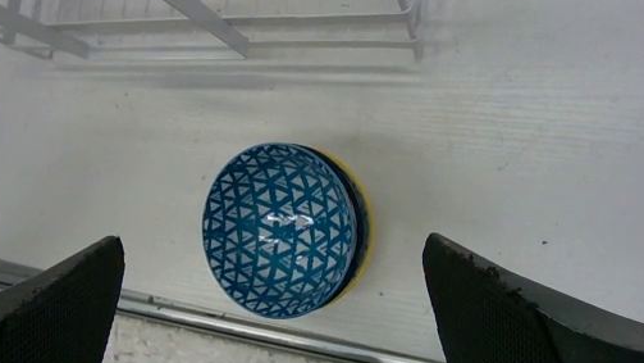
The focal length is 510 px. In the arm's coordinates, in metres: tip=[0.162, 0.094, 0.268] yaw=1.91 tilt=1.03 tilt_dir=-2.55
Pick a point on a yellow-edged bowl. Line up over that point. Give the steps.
Yellow-edged bowl: at (361, 222)
Where the gripper would land: (404, 226)
Offset right in the picture ≈ -0.016 m
Offset up in the picture ≈ 0.002 m
Picture right, in the arm's axes = (cos(yaw), sin(yaw)) = (cos(1.91), sin(1.91)) = (-0.333, 0.943)
Picture up, in the arm's axes = (-sin(yaw), cos(yaw)) = (-0.943, -0.333)
Move = offset right · picture right + offset up · picture up = -0.016 · (-0.333, 0.943) + 0.002 · (-0.943, -0.333) = (0.003, -0.016) m
Goal = tip + move = (0.162, 0.094) + (0.003, -0.016) = (0.165, 0.078) m
Distance to move = √(0.003² + (-0.016)²) = 0.016 m
Lined up before the move (within 0.02 m)? 0.016 < 0.02, so yes
